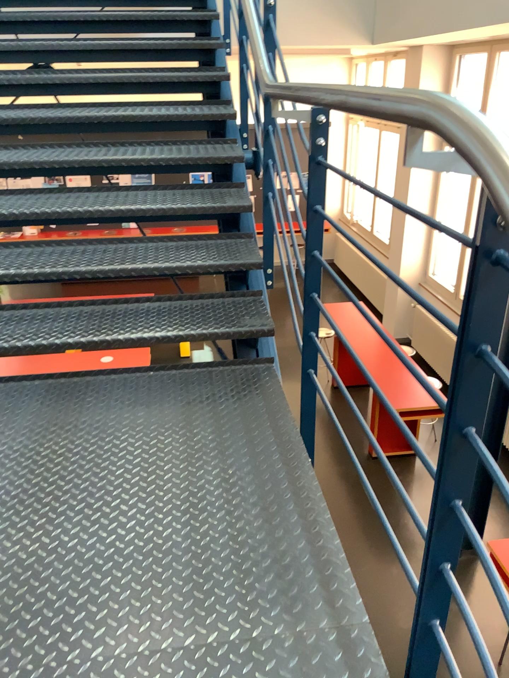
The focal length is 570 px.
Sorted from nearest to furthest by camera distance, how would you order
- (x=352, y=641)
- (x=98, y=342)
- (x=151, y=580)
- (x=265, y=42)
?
(x=352, y=641)
(x=151, y=580)
(x=265, y=42)
(x=98, y=342)

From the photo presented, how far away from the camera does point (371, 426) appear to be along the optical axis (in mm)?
1294

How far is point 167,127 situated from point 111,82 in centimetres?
49

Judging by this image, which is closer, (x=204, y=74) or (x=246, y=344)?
(x=246, y=344)

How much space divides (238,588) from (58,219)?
1.89 meters

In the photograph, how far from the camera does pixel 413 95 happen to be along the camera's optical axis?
0.65 m

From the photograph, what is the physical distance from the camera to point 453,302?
86 centimetres

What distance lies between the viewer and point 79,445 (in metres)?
1.72

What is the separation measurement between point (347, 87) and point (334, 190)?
474mm

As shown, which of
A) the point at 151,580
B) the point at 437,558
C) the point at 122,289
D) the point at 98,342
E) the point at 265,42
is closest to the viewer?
the point at 437,558

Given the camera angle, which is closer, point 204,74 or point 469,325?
point 469,325

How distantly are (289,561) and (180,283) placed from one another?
1.37 metres

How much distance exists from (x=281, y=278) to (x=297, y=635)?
4.25 feet

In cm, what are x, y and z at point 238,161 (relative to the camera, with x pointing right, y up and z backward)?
(-7, 81, -269)

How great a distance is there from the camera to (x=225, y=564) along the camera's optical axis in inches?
50.7

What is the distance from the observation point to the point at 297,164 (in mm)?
1926

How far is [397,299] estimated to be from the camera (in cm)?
107

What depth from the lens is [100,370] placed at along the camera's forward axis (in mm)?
2102

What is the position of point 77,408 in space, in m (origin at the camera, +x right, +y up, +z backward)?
(-0.59, -0.26, -1.91)

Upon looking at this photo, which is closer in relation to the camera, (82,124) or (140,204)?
(140,204)

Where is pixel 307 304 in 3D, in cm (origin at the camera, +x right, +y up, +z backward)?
(17, 9, -180)

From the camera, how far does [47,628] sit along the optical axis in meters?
1.15

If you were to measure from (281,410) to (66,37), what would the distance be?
2.81m
